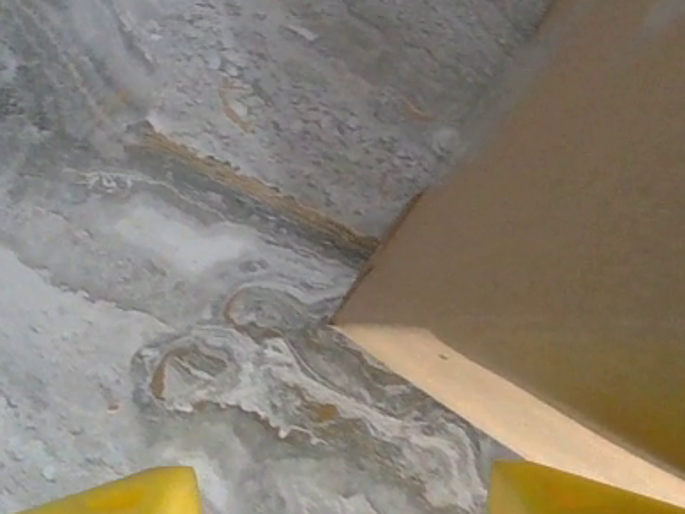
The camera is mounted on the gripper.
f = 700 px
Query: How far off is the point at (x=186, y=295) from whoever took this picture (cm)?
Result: 18.8
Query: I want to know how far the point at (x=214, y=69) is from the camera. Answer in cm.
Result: 19.2
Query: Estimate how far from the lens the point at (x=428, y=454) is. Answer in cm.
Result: 19.6
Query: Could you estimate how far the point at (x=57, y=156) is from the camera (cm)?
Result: 18.4
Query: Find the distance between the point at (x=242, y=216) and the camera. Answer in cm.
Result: 19.1
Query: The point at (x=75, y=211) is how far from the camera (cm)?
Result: 18.4
